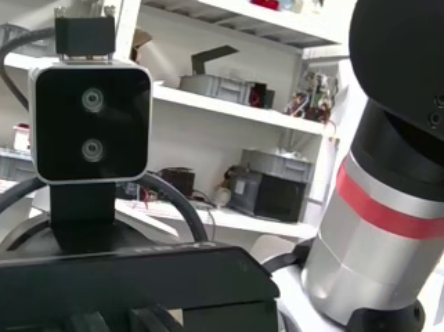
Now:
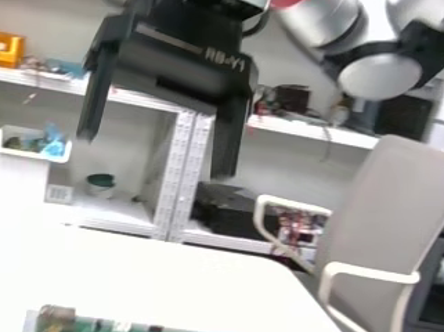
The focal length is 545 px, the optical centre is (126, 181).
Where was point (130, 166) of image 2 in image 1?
hidden
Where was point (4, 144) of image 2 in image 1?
out of view
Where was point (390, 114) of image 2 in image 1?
[269, 195]
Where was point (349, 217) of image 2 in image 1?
hidden
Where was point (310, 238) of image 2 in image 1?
hidden
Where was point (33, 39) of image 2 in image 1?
out of view
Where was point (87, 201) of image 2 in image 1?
out of view
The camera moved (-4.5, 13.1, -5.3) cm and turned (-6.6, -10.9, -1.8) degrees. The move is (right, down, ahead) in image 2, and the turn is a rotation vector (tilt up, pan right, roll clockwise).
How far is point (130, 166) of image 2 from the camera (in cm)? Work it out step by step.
In image 1: hidden, so can't triangulate
Depth ≈ 300.8 cm
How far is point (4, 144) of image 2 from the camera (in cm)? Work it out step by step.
In image 1: out of view, so can't triangulate
Depth ≈ 270.1 cm
